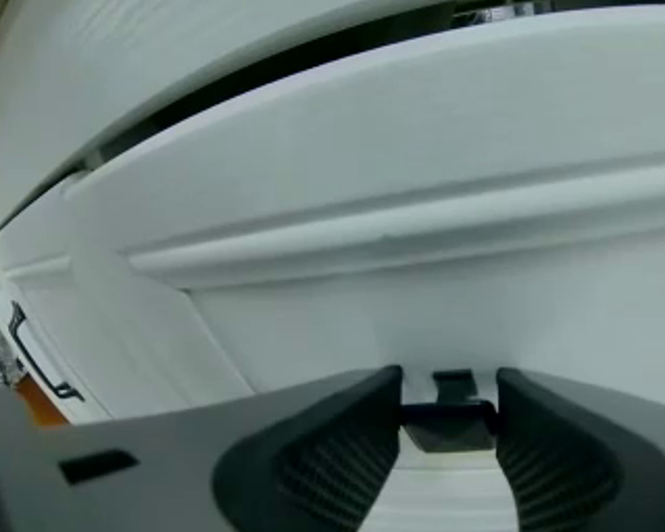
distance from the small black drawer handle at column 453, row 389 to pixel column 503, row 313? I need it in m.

Approximately 0.035 meters.

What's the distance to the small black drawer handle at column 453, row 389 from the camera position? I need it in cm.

Approximately 10.2 centimeters.

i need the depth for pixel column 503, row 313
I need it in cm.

Approximately 8.3 centimeters.

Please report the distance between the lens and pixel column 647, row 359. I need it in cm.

Approximately 7.1 centimeters.

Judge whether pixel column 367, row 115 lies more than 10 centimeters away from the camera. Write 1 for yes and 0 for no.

0

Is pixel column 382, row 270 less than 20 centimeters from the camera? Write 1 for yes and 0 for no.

1

